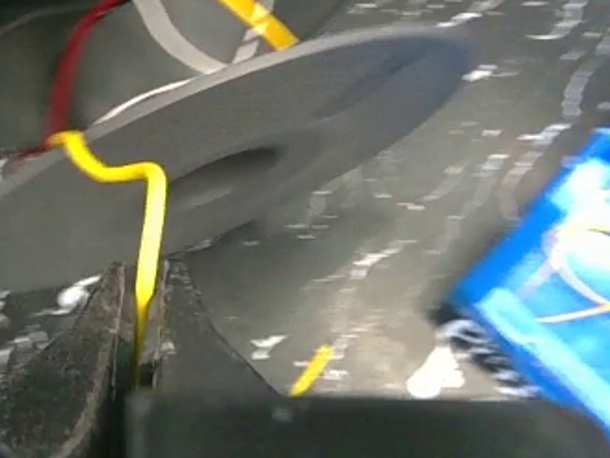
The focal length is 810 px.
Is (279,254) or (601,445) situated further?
(279,254)

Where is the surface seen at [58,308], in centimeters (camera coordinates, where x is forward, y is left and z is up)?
(42.3, 13.3, -4.3)

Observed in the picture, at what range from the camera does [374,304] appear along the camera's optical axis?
0.425m

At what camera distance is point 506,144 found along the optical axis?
1.470 ft

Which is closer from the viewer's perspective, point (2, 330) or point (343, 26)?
point (2, 330)

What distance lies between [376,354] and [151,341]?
32.5 centimetres

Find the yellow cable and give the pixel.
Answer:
(151, 216)

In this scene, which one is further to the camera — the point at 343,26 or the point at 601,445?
the point at 343,26

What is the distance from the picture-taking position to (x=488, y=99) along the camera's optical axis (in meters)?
0.455

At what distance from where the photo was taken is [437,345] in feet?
1.380

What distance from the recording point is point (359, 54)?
0.734 feet

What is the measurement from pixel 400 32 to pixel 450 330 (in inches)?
9.00

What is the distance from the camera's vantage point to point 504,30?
46.5 centimetres

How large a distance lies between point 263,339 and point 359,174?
103 millimetres

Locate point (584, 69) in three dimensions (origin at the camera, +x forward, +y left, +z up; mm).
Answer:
(459, -150, 87)

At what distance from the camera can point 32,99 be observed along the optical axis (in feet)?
0.897

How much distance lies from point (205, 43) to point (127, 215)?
6.1 cm

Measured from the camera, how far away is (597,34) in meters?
0.465
